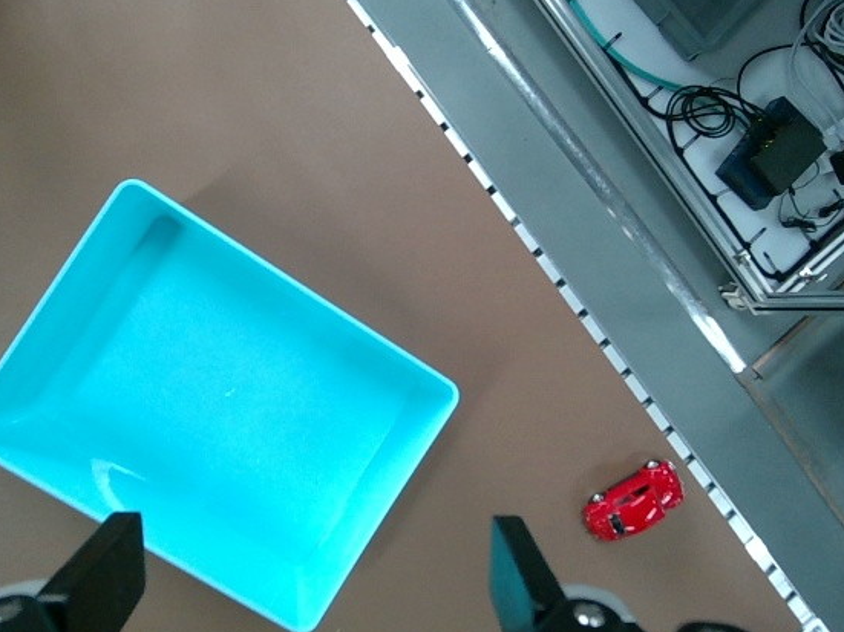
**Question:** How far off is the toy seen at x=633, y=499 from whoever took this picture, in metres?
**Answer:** 0.58 metres.

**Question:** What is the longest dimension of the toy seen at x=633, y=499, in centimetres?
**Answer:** It's 11 centimetres long.

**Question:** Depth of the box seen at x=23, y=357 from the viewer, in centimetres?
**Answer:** 47 centimetres from the camera.

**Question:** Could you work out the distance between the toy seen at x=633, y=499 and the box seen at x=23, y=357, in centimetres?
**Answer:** 57 centimetres or so.

